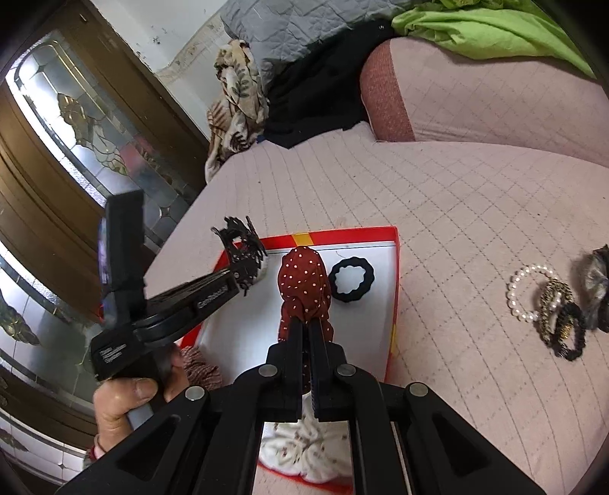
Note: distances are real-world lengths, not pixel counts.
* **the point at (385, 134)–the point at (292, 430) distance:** 52.4 centimeters
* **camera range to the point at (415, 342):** 18.8 centimeters
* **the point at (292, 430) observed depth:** 15.4 centimeters
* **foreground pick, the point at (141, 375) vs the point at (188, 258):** The point at (141, 375)
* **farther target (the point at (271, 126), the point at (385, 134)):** The point at (271, 126)
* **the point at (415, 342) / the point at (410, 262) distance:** 9.0 centimeters
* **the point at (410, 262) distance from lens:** 23.8 centimeters
